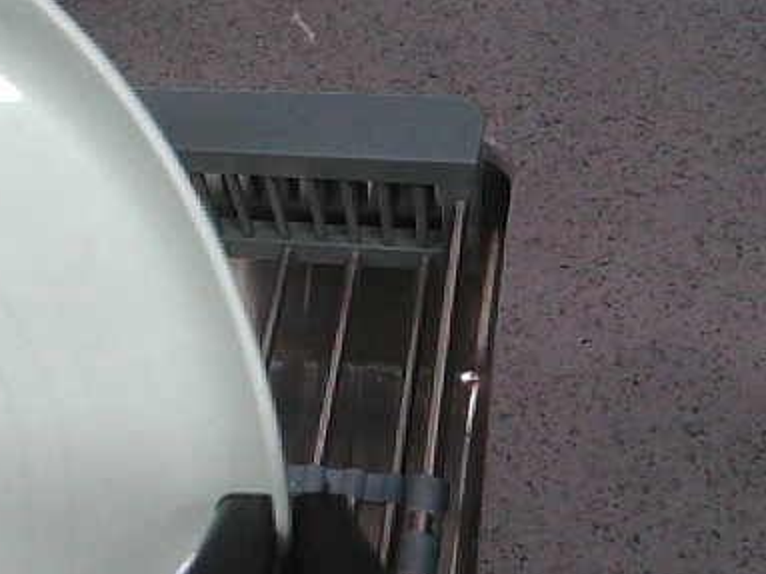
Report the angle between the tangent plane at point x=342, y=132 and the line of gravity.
About 88°
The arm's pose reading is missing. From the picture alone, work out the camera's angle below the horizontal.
About 56°
